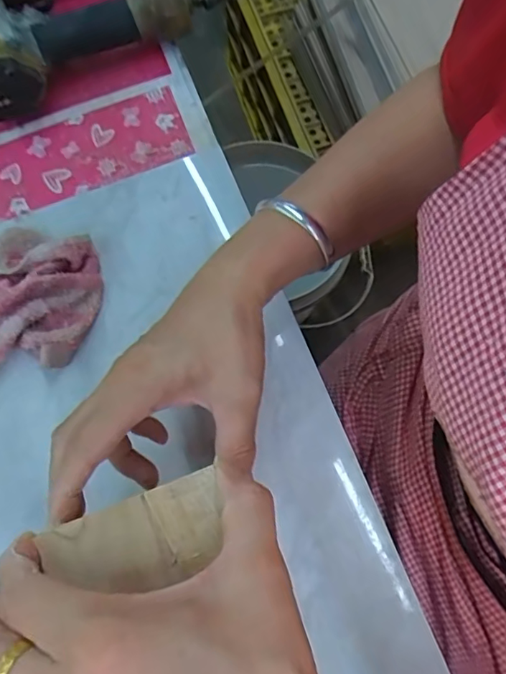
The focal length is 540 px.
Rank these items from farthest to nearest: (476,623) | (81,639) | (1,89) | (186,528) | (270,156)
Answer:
(270,156) → (1,89) → (476,623) → (186,528) → (81,639)

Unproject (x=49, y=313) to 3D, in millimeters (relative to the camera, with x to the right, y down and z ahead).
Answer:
(-145, -17, 389)

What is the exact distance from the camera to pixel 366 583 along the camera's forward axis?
0.364m

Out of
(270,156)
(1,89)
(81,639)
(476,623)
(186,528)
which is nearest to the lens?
(81,639)

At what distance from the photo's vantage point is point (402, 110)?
33.3 cm

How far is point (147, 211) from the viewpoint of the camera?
418 millimetres

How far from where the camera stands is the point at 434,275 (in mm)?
246

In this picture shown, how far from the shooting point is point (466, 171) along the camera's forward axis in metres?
0.226

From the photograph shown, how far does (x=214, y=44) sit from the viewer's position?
3.875 ft

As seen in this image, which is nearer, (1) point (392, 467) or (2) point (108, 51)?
(1) point (392, 467)

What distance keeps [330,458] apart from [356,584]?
0.081m

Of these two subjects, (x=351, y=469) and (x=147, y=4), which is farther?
(x=147, y=4)

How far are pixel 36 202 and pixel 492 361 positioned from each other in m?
0.378

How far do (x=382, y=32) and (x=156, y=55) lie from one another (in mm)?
297

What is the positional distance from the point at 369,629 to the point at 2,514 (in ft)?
0.843

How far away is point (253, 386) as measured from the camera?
0.290m

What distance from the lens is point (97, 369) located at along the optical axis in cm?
39.4

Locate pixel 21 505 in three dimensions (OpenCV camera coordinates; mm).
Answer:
(-159, 116, 386)

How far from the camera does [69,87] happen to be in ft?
1.438

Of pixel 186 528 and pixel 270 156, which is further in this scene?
pixel 270 156

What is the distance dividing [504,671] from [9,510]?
346 millimetres

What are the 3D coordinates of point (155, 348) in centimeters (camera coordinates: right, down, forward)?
(-5.1, 0.5, 28.7)

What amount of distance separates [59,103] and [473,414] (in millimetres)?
404
